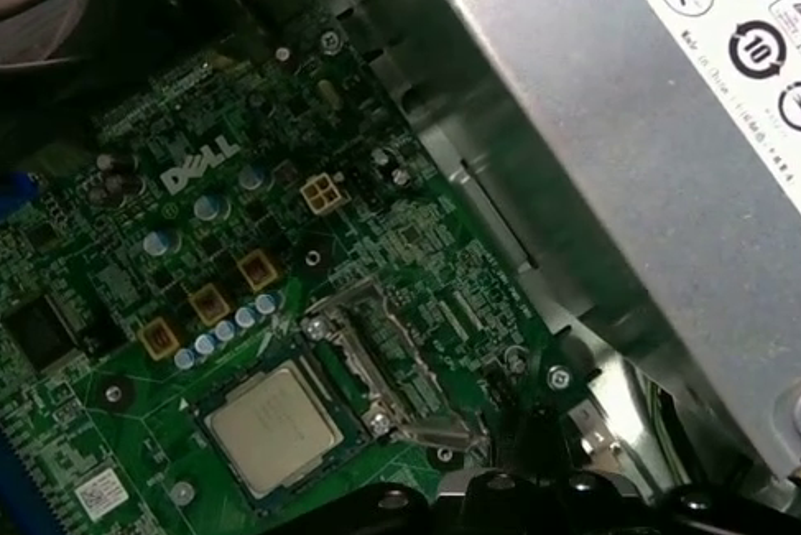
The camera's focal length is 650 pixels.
Query: How much is the width of the chip near (35, 323)? Measure in mm.
Result: The chip near (35, 323) is approximately 16 millimeters in width.
Query: The chip near (35, 323) — how long is it? Measure in mm.
Result: End to end, the chip near (35, 323) spans about 23 millimeters.
Query: What depth does the camera see the chip near (35, 323) at? Measure in mm.
Result: From where the picture was taken, the chip near (35, 323) is about 203 millimeters away.
